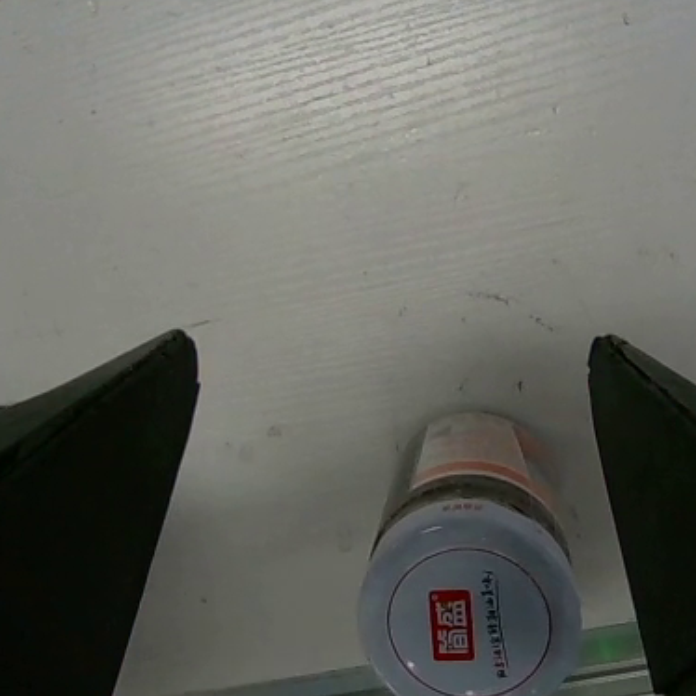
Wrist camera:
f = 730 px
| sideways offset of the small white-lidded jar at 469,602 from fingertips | right by 19 mm |
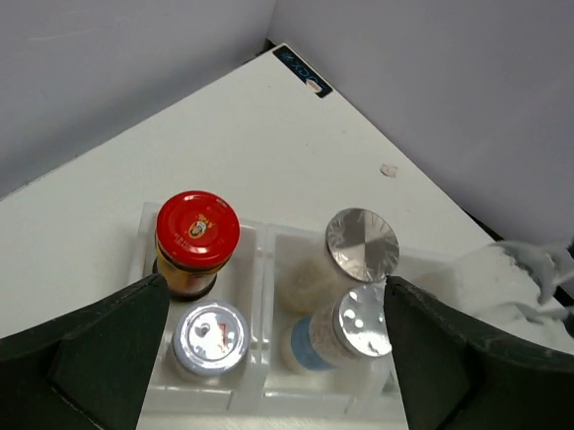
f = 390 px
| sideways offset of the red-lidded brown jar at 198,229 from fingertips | left by 66 mm |
